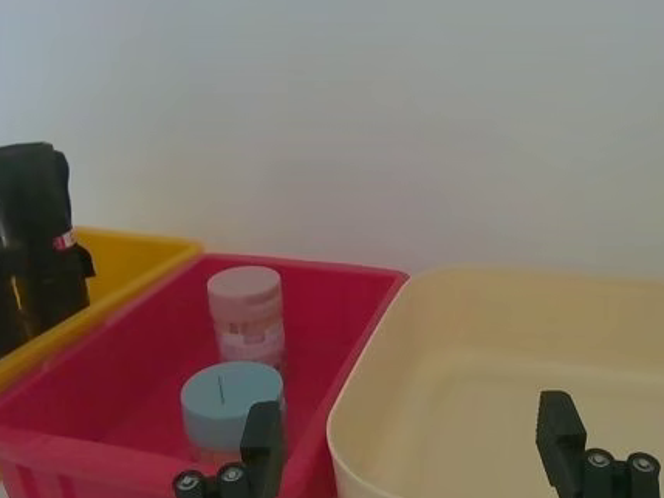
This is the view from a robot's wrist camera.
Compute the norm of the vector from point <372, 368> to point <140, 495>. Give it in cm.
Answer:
13.7
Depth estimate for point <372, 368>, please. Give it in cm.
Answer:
34.9
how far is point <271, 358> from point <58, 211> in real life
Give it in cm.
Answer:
19.6
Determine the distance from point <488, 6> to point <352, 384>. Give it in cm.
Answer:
30.2
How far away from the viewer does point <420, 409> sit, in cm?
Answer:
41.0
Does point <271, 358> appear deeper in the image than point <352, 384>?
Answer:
Yes
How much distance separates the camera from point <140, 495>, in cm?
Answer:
28.6
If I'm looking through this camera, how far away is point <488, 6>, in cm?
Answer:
45.0
